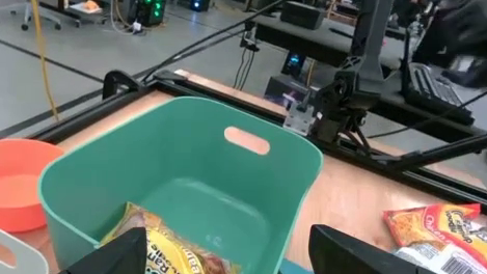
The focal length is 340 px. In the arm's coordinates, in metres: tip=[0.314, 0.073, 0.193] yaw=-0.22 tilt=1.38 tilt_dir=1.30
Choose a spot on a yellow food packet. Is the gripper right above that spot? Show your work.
Yellow food packet: pixel (174, 259)
Spot straight below the gripper: below the picture
Error right in the picture ~ 0.005 m
Error up in the picture ~ 0.117 m
Picture right, in the arm's axes = (cos(yaw), sin(yaw)) = (cos(-0.22), sin(-0.22)) = (0.976, -0.218)
Picture up, in the arm's axes = (-sin(yaw), cos(yaw)) = (0.218, 0.976)
Move = error right * picture right + error up * picture up = 0.005 * (0.976, -0.218) + 0.117 * (0.218, 0.976) = (0.030, 0.113) m
New position = tip + move = (0.314, 0.073) + (0.030, 0.113) = (0.344, 0.186) m
Length of the move = sqrt(0.030**2 + 0.113**2) = 0.117 m
Lined up (within 0.02 m)? 0.117 >= 0.02, so no
